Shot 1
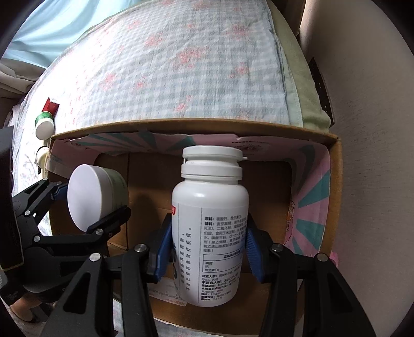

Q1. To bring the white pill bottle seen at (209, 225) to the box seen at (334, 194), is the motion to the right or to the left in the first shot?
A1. Right

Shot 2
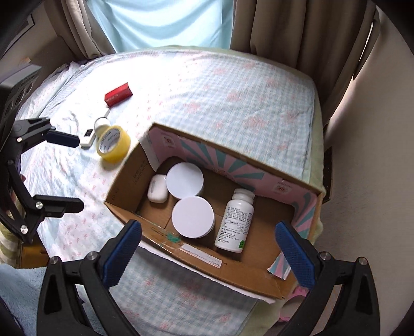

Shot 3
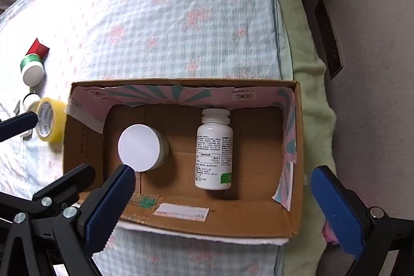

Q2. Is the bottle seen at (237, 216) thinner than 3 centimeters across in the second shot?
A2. No

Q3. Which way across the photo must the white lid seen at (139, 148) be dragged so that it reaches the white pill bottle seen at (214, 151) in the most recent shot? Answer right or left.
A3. Right

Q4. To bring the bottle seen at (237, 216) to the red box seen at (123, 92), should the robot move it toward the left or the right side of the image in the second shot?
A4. Left

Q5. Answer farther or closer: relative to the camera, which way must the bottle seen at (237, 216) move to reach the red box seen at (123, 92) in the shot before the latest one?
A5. Farther

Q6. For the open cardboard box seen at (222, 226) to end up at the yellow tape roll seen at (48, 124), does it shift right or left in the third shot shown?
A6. Left

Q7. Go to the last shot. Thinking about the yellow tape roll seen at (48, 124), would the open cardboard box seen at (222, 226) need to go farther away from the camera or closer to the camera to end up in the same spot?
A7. Farther

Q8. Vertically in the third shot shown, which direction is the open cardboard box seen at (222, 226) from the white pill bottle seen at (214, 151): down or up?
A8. Down

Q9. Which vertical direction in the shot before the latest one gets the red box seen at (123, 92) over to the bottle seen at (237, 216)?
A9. Down

